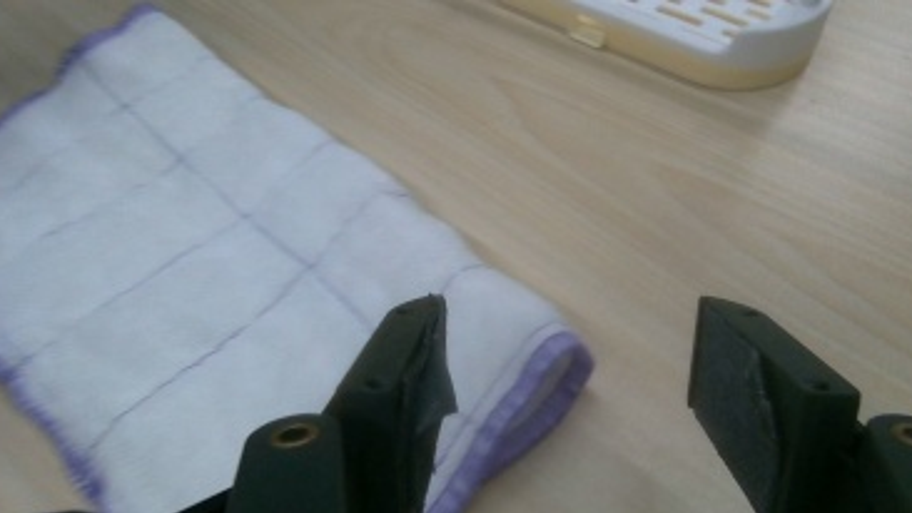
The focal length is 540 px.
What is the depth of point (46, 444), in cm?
16.6
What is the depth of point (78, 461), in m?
0.155
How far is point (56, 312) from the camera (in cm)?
17.6
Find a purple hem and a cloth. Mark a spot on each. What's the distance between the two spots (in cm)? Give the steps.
Purple hem: pixel (487, 461), depth ≈ 13.6 cm
Cloth: pixel (215, 247), depth ≈ 18.9 cm
Difference across the image ≈ 11.4 cm
Depth difference = 18.9 - 13.6 = 5.3 cm
Total distance = √(difference across the image² + depth difference²) = √(11.4² + 5.3²) = 12.6 cm
